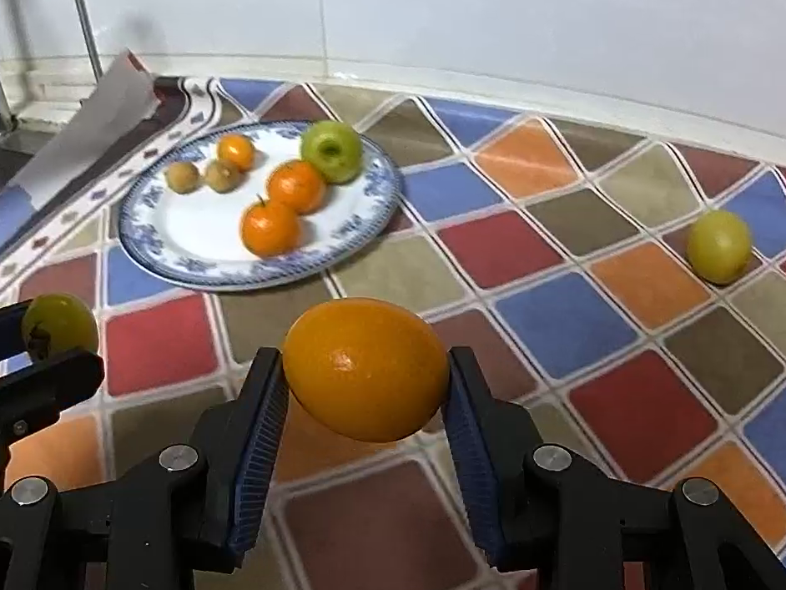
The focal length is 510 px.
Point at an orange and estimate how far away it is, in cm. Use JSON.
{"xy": [367, 369], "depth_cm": 10.0}
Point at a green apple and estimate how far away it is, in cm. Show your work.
Location: (330, 147)
Endpoints: (310, 127), (359, 173)
Apparent size = sqrt((359 - 310)**2 + (173 - 127)**2) = 67 px
True size ~ 5.2 cm
Depth = focal length * true size / apparent size = 510 * 5.2 / 67 = 39.6 cm
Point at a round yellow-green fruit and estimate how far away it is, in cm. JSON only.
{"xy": [720, 237], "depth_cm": 28.2}
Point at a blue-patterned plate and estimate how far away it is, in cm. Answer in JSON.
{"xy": [182, 237], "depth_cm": 36.2}
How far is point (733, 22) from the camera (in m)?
0.315
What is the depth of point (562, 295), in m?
0.304
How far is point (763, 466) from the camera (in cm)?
18.9
